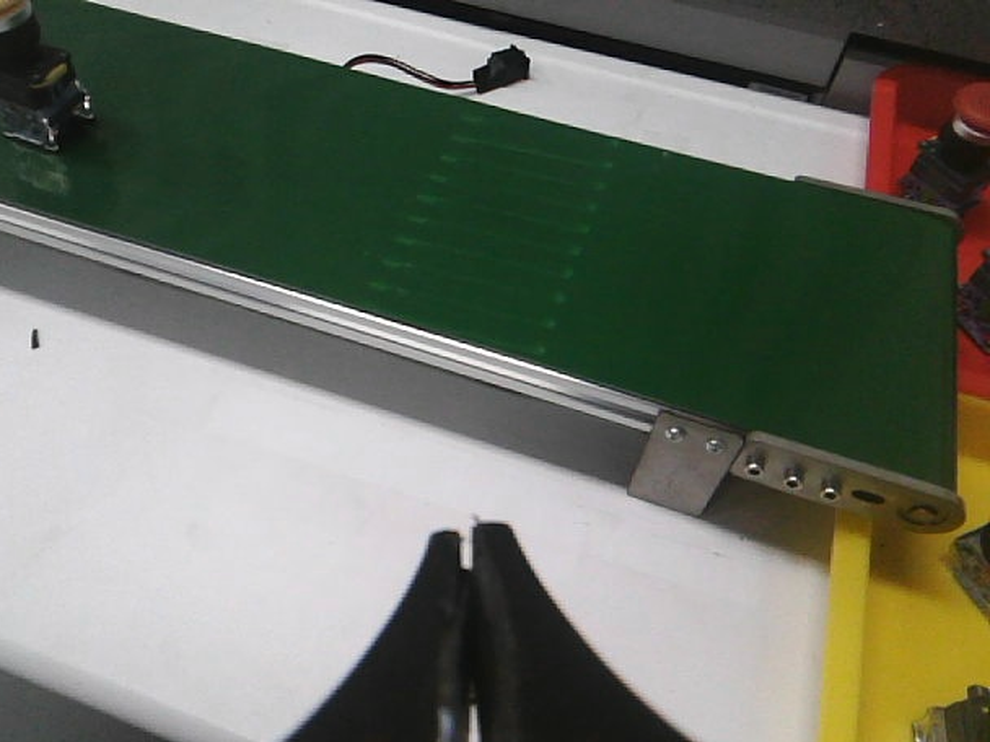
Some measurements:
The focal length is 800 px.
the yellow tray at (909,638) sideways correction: 17.7 cm right
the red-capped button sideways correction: 25.7 cm right
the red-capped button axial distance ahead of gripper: 34.2 cm
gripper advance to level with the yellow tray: 17.4 cm
